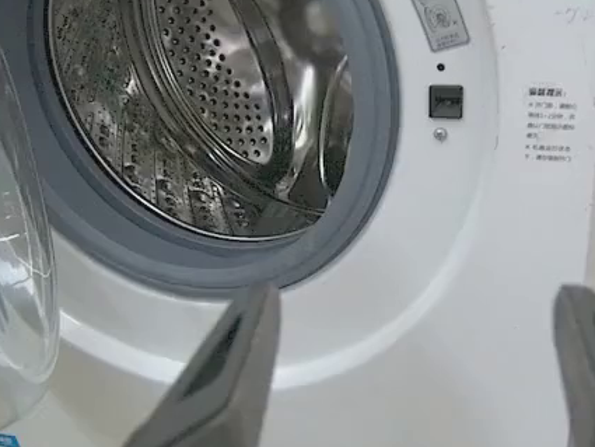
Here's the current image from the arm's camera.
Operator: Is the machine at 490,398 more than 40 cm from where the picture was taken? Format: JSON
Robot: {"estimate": true}
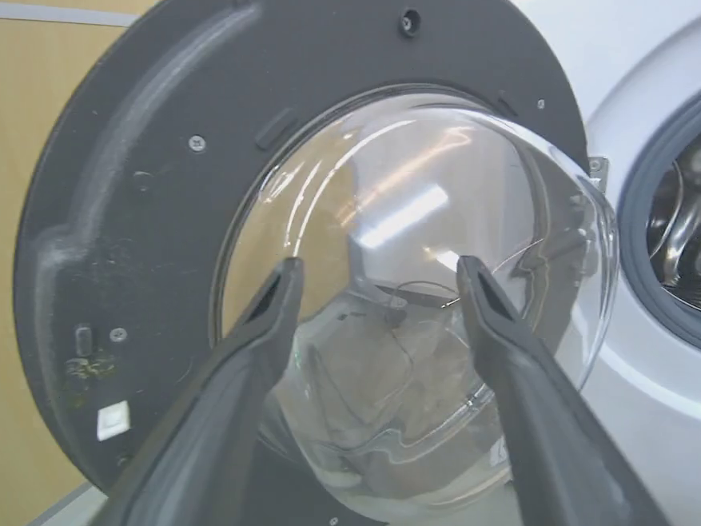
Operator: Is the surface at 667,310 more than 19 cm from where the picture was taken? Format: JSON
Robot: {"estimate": true}
